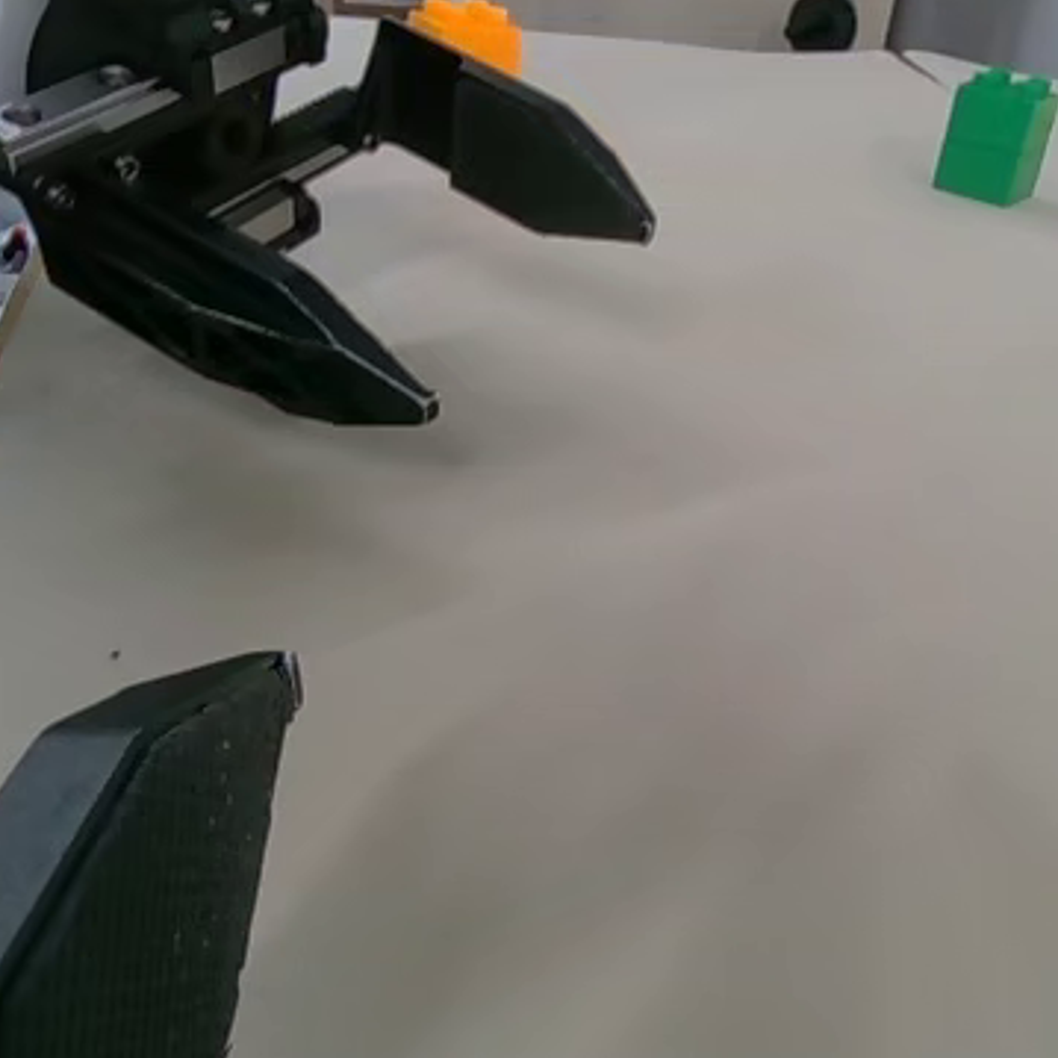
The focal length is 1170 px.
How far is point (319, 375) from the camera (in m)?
0.203
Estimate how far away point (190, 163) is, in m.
0.222
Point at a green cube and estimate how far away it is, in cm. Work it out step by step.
Pixel: (994, 142)
Edges: (980, 202), (1012, 73)
Apparent size = sqrt((1012 - 980)^2 + (202 - 73)^2) = 133 px
True size: about 4.7 cm
Depth = focal length * true size / apparent size = 1170 * 4.7 / 133 = 41.3 cm
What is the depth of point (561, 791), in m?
0.157
